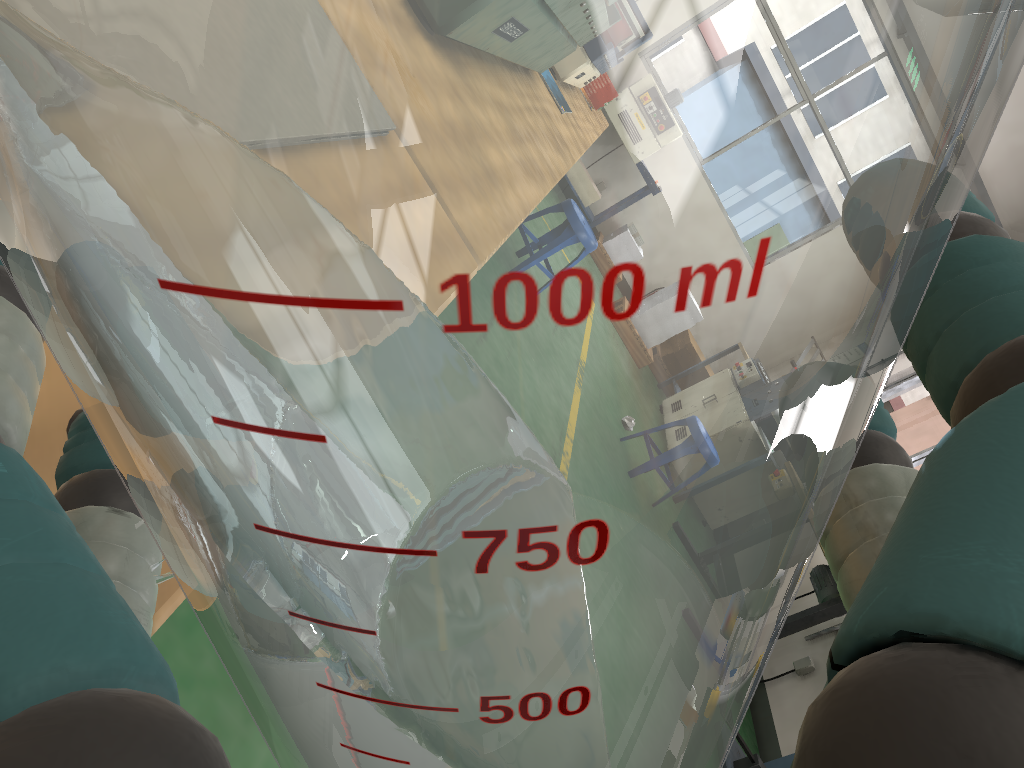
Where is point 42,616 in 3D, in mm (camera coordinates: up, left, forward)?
(-15, 30, 50)

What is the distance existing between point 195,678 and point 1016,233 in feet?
27.183

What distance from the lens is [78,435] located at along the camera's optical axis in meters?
0.125

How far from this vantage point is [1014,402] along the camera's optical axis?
6.6cm

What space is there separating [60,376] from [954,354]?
0.176 m

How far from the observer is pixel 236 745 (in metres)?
1.159

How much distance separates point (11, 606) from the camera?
0.050 metres

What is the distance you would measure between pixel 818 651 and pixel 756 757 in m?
1.288

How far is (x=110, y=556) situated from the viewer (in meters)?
0.104

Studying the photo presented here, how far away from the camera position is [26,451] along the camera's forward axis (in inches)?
6.20

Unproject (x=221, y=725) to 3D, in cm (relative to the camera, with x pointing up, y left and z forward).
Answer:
(-51.2, 43.6, 115.3)

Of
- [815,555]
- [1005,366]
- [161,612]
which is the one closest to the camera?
[1005,366]

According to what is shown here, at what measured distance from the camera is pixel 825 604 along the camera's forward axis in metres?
3.749

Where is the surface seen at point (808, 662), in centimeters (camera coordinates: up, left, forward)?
(-151.3, -161.0, 417.3)

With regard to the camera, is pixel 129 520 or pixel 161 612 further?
pixel 161 612

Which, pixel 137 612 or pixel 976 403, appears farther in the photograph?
pixel 137 612

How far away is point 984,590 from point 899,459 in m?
0.074

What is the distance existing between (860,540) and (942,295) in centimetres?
3.7

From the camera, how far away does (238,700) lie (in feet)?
3.944

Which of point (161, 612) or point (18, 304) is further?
point (161, 612)

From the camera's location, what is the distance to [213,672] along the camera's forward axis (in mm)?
1186

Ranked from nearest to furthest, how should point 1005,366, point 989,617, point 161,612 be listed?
point 989,617 → point 1005,366 → point 161,612
